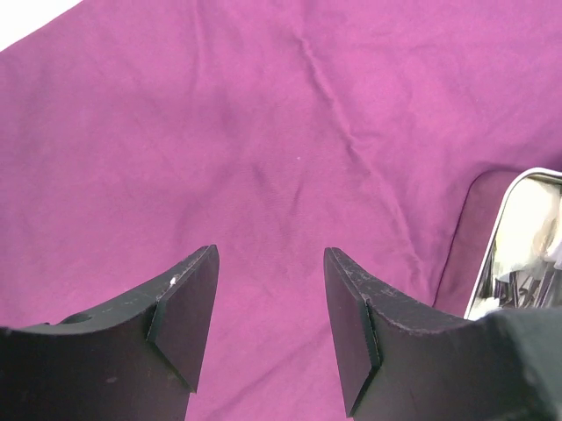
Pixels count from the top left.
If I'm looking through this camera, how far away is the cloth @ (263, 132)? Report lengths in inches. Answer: 9.7
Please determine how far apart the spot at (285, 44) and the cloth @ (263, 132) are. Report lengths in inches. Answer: 2.4
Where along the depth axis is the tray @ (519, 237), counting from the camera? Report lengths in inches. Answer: 12.6
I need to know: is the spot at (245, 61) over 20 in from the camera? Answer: no
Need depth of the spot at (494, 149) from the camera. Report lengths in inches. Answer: 11.8
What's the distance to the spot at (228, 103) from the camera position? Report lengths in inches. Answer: 9.3
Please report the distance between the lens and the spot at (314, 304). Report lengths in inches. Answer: 11.6
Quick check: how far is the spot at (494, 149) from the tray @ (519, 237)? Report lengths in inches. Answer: 3.5
